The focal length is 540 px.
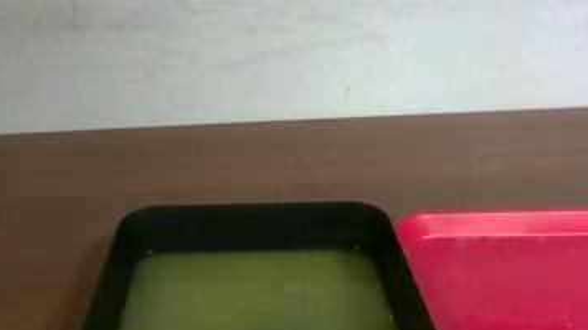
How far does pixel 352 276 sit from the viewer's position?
382 millimetres

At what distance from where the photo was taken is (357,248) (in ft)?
1.340

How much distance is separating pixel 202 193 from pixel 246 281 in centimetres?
12.7

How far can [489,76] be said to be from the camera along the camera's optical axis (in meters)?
0.655

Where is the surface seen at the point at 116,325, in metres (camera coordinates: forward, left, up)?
(0.318, 0.110, -0.100)

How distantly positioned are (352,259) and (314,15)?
12.07 inches

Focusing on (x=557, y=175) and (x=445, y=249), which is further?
(x=557, y=175)

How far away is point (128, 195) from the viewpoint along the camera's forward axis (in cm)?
47.0

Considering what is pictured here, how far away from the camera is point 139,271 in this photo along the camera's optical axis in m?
0.378

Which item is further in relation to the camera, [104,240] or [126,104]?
[126,104]

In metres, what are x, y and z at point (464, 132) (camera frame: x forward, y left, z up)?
(0.603, -0.181, 0.034)

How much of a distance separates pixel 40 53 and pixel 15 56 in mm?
29

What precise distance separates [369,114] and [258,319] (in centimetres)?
38.1

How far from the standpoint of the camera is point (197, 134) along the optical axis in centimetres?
59.4

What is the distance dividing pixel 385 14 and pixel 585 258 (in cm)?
32.7

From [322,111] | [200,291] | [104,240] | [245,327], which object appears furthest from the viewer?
[322,111]

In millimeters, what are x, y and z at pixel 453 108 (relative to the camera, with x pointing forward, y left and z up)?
(669, -187, 67)

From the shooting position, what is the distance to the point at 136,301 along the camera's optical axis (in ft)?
1.142

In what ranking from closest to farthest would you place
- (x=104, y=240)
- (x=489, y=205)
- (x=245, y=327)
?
(x=245, y=327)
(x=104, y=240)
(x=489, y=205)

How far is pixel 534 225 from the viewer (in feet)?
1.427

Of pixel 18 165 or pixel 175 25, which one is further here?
pixel 175 25

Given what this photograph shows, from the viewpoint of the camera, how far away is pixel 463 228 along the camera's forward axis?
1.408ft

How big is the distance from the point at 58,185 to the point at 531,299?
0.404 meters
